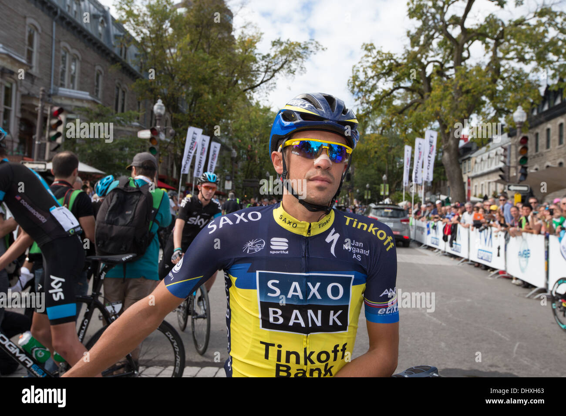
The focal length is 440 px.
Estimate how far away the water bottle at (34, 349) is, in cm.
335.0
